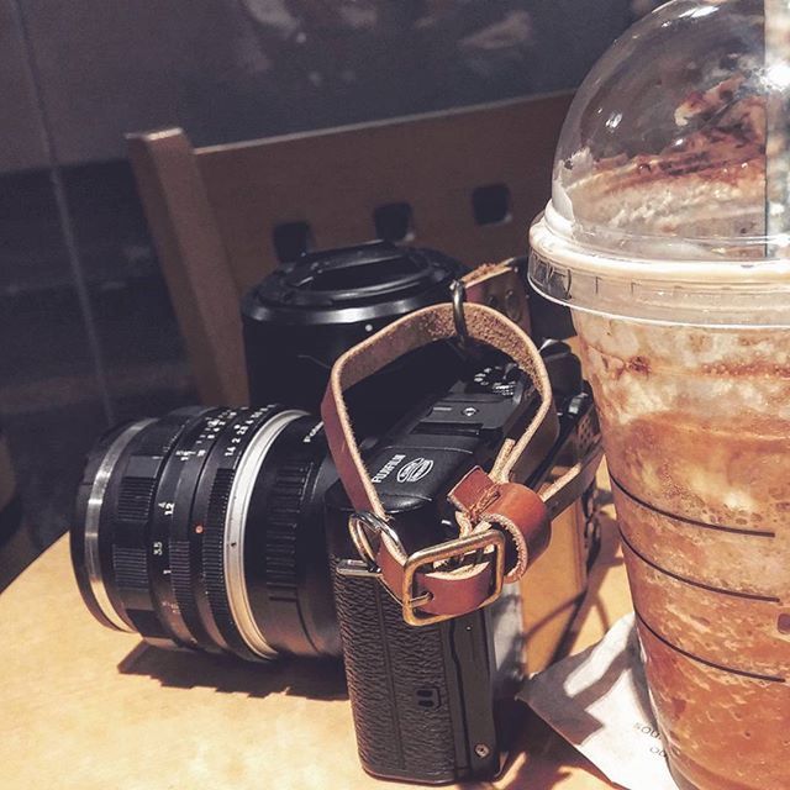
Question: i need the depth for the lens aperture ring at (x=235, y=526)
Use centimetres. A rough figure will do.
Answer: Approx. 40 cm.

Question: How far is the leather strap loop at (x=477, y=486) from where the picture was taken in centimetres? A rough figure will do.
Answer: Approx. 34 cm.

Question: In this picture, how far from the camera is the camera lens at (x=210, y=532) in centimetres? A rough figure will do.
Answer: Approx. 40 cm.

Question: Which one is closer to the lens, the spot at pixel (x=286, y=572) or the spot at pixel (x=767, y=522), in this image?
Answer: The spot at pixel (x=767, y=522).

Question: Depth order question: does the spot at pixel (x=710, y=214) come after the spot at pixel (x=162, y=552) going away from the camera?
Answer: Nope.

Question: How far away from the viewer does the textured leather camera grip at (x=396, y=686) sit in centimetres? A rough figure will do.
Answer: Approx. 37 cm.

